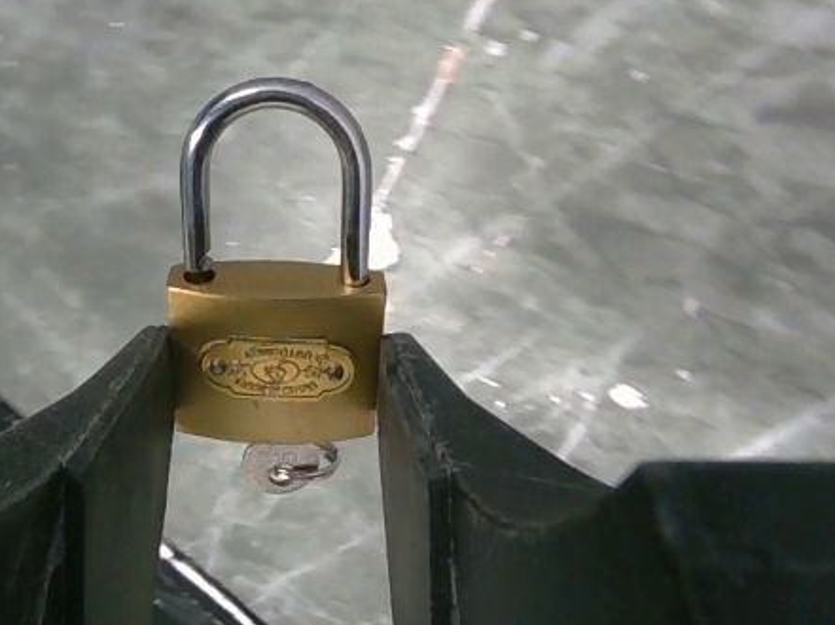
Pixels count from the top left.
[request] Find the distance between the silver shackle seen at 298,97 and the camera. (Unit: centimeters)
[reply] 13 cm.
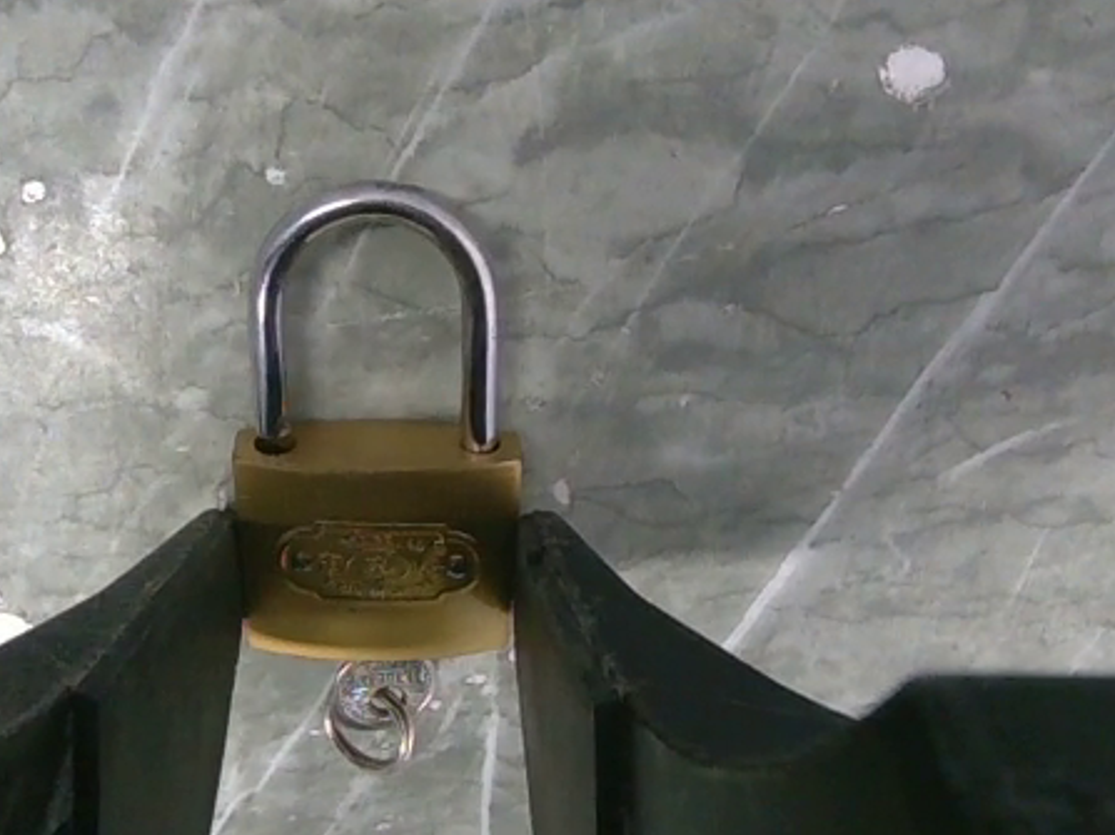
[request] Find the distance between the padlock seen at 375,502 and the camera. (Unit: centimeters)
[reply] 14 cm.
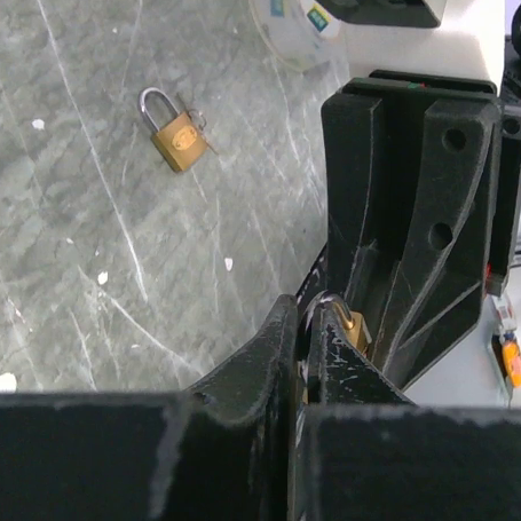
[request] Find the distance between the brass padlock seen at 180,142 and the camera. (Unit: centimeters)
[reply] 35 cm.
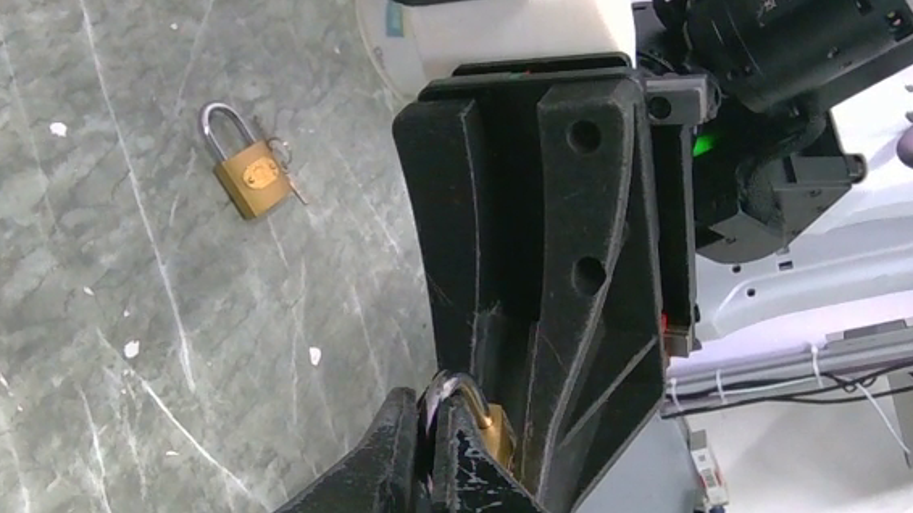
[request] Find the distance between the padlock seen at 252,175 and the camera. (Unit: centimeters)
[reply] 35 cm.
